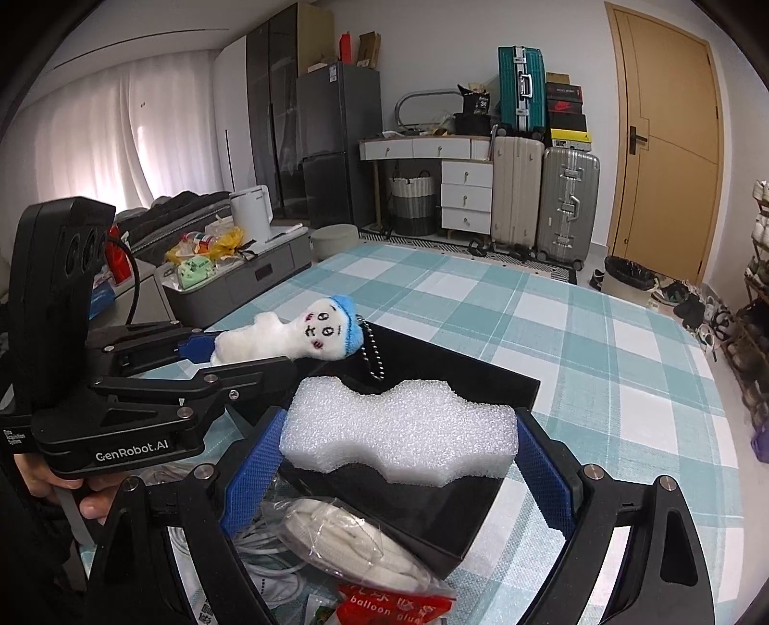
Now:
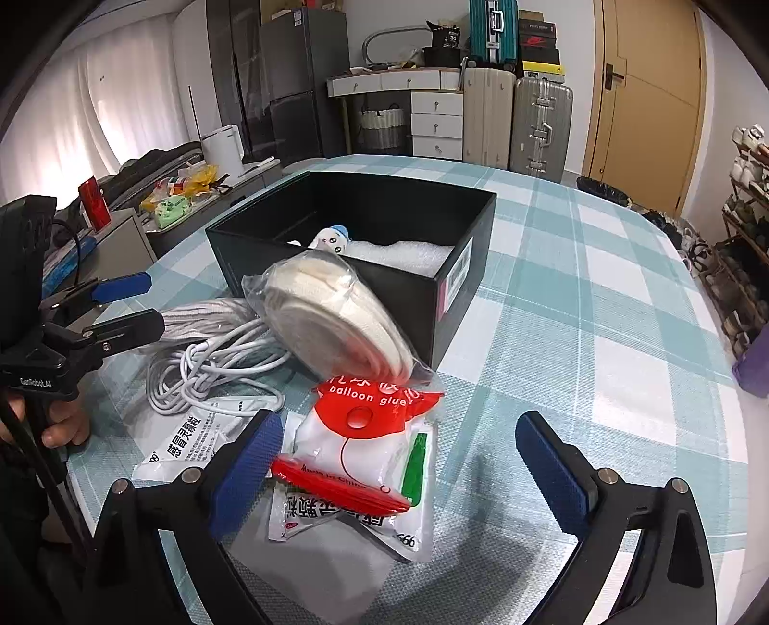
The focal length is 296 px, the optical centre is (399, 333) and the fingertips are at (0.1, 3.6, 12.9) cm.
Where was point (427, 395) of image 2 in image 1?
[439, 604]
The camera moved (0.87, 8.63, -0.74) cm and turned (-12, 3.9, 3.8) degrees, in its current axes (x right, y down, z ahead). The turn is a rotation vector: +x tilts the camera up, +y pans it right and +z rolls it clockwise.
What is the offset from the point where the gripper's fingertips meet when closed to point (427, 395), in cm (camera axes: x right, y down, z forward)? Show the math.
Same point in image 1: (439, 604)
Lens distortion: too large to triangulate
Estimated depth ≈ 14.0 cm
Right of the camera = (x - centre x) × depth / focal length = (427 - 399) × 14.0 / 296 = 1.3 cm
Down from the camera = (y - centre y) × depth / focal length = (395 - 333) × 14.0 / 296 = 2.9 cm
From the fingertips = (right, down, depth) - fingertips = (1.3, 2.9, 14.0) - (0.1, 3.6, 12.9) = (1.2, -0.7, 1.1) cm
Between the fingers? maybe
